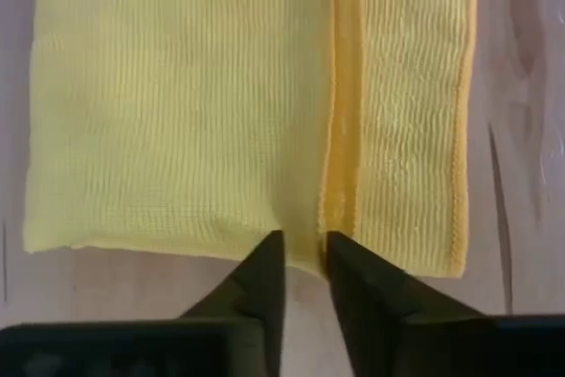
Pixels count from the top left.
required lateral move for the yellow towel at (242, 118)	left
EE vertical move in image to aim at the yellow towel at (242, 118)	up
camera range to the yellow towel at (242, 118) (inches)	5.0
